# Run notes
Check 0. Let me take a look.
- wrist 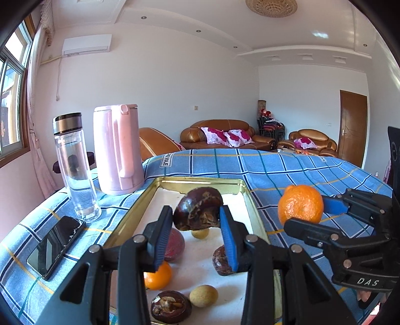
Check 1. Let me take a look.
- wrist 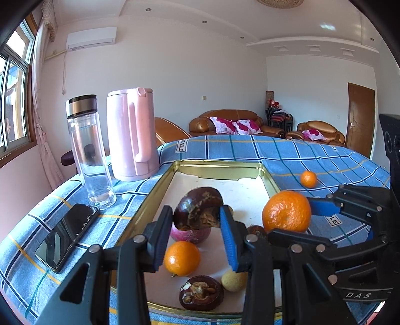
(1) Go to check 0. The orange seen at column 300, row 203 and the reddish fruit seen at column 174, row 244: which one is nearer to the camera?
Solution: The orange
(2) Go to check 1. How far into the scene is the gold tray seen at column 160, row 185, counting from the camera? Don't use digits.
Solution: Twenty-six centimetres
